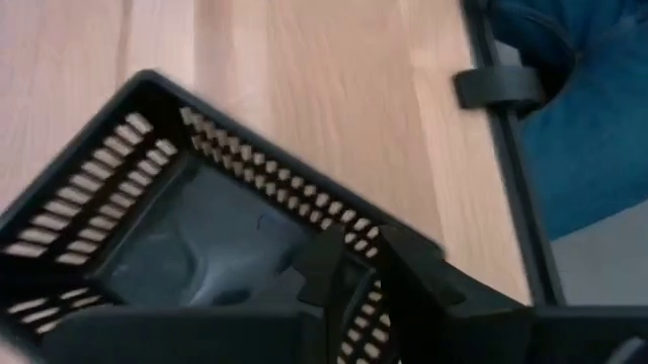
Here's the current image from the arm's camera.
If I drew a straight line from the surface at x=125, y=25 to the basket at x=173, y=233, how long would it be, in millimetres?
about 145 mm
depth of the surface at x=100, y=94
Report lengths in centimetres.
about 20.2 cm
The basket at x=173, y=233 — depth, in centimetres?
about 18.6 cm
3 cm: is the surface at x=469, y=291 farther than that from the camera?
yes
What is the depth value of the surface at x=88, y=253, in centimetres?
about 17.2 cm
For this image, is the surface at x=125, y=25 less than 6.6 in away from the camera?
no
